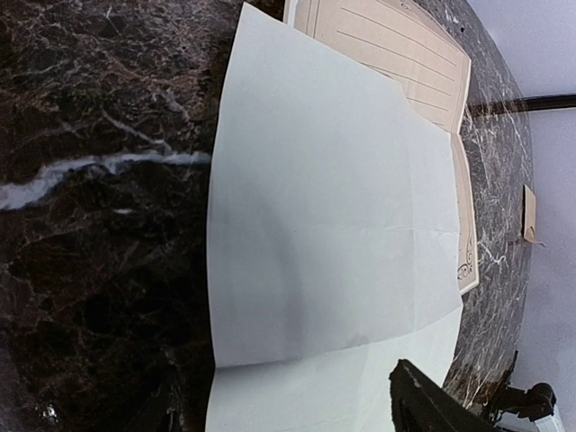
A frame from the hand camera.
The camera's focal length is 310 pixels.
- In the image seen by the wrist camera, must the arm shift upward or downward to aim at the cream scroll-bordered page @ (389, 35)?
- Up.
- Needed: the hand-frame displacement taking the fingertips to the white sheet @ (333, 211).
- 0.8 inches right, then 1.5 inches up, then 2.1 inches forward.
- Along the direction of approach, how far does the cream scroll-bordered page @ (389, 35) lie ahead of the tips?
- 4.4 inches.
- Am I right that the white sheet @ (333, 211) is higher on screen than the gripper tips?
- Yes.
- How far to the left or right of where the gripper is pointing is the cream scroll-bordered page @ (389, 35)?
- 2.3 inches right.
